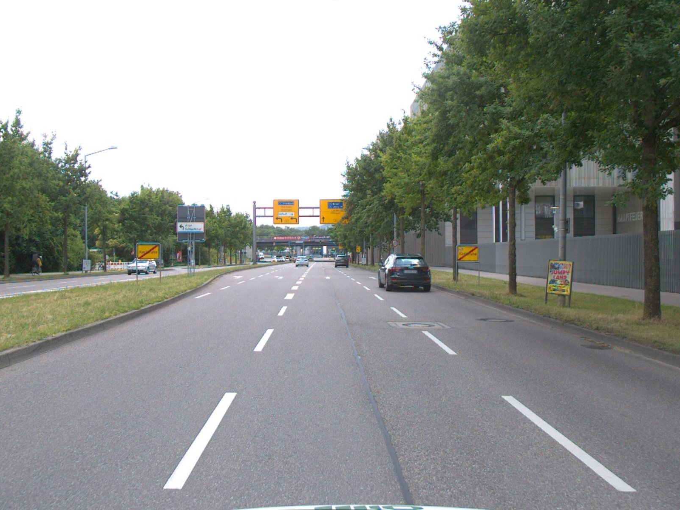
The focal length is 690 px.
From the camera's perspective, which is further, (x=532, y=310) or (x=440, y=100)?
(x=440, y=100)

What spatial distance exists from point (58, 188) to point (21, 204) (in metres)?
2.99

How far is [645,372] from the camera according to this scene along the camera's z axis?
8.61 m

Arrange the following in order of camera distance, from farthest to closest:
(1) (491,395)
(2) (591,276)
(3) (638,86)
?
(2) (591,276)
(3) (638,86)
(1) (491,395)

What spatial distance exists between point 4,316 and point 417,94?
14.9 metres

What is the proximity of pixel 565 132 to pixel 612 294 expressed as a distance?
903 cm

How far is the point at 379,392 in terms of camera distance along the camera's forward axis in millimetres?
7398

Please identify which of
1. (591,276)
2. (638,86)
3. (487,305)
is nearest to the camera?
(638,86)

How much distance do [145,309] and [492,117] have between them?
12.1 meters

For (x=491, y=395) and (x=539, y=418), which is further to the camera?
(x=491, y=395)

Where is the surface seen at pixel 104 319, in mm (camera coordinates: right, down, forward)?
(-4477, 1173, 12990)

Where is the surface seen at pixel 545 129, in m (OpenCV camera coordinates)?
(5.10, -2.97, 17.03)

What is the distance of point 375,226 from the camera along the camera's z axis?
240ft

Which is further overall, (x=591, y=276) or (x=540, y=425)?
(x=591, y=276)

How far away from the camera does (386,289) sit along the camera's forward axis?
27.3m

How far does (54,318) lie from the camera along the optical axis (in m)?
12.5

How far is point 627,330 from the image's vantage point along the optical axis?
11856 mm

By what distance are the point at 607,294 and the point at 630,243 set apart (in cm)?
656

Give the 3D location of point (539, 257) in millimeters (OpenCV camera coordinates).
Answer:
(12000, 129, 41322)

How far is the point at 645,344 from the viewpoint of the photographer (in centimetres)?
1079

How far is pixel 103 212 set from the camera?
62340 millimetres

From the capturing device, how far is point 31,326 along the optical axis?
11170 millimetres

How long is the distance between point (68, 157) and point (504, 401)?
50.8 meters
